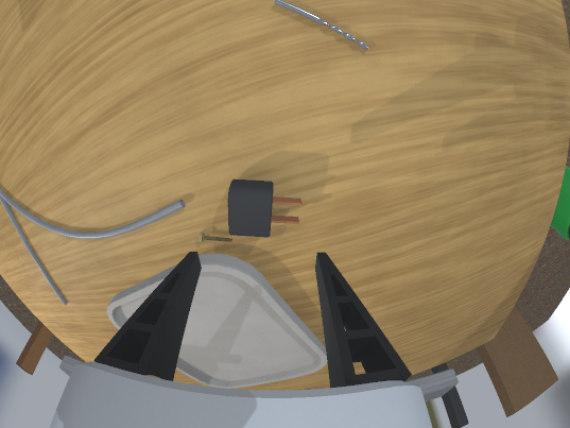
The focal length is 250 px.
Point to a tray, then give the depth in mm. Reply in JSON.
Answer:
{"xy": [234, 327], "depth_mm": 219}

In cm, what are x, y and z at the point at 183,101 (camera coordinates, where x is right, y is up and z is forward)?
(-5.7, 6.4, 12.2)

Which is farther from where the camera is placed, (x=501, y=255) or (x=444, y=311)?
(x=444, y=311)

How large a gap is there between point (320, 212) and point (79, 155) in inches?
6.99

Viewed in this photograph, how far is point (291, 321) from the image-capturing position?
0.201 metres

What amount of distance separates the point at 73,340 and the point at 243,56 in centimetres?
46.9

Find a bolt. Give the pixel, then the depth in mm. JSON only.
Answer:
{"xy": [212, 238], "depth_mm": 163}

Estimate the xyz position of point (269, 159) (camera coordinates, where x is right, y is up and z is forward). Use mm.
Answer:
(-9, 32, 143)

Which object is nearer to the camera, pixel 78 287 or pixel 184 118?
pixel 184 118

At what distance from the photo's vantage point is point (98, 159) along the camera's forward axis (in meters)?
0.133

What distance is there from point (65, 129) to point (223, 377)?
1.125 ft

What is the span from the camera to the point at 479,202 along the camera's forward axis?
16.3cm

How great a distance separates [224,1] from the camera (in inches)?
3.72

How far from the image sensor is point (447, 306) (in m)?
0.232

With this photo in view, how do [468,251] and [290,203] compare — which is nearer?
[290,203]

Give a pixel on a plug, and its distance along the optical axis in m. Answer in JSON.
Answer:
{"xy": [255, 208], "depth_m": 0.133}

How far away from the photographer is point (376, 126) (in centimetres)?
13.4

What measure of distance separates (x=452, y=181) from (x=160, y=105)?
20.2 centimetres

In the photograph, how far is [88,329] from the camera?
242 mm

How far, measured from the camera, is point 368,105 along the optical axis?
12.8 centimetres
